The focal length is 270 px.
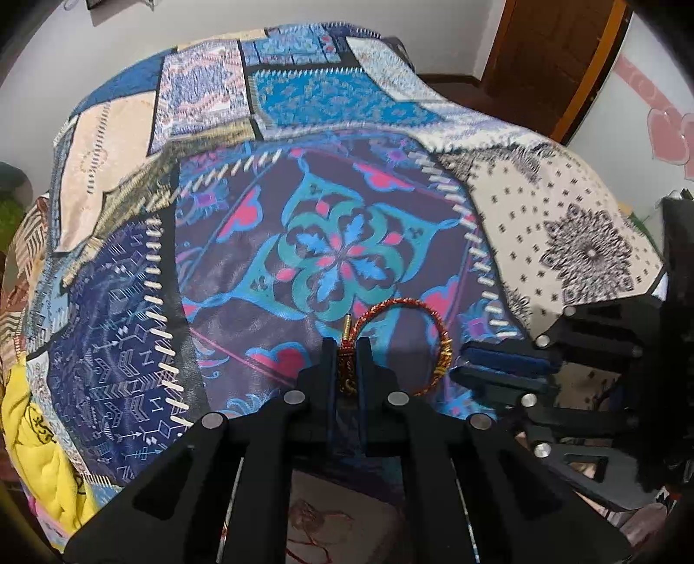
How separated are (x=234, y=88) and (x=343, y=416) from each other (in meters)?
0.473

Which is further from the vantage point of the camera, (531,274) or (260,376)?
(531,274)

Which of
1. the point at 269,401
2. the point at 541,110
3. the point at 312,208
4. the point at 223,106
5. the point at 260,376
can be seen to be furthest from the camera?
the point at 541,110

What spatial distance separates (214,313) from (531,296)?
213 mm

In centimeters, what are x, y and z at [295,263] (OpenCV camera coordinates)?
(-2.8, -0.9, 13.9)

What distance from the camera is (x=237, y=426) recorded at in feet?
0.213

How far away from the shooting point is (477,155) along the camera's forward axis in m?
0.196

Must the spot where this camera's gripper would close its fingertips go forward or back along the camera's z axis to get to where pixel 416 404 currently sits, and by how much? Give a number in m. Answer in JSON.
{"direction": "back", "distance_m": 0.056}

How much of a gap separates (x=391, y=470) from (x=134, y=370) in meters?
0.149

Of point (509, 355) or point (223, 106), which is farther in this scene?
point (223, 106)

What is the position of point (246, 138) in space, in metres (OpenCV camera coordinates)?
(-0.089, -0.124, 0.198)

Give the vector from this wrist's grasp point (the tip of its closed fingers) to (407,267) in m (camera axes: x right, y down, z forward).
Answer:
(0.033, -0.041, 0.017)

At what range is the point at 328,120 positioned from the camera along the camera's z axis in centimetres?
27.3

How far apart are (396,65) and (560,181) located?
445 millimetres

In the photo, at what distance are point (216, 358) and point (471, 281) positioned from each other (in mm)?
155

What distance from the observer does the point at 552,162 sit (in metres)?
0.202

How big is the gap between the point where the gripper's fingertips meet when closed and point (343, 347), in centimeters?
0.6

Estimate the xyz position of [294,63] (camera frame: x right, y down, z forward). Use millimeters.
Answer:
(-101, -403, 371)

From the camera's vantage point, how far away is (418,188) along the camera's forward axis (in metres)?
0.168

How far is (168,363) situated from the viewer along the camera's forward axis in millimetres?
115

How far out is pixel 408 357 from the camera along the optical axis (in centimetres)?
13.5

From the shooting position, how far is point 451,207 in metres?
0.164

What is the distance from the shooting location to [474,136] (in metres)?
0.227

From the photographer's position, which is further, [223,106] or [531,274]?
[223,106]

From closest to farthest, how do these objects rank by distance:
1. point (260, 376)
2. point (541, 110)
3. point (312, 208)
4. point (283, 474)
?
point (283, 474) → point (260, 376) → point (312, 208) → point (541, 110)

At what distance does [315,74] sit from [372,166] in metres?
0.366

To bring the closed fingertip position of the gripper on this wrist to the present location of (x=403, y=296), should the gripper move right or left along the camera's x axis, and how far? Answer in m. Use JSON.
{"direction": "right", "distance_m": 0.030}
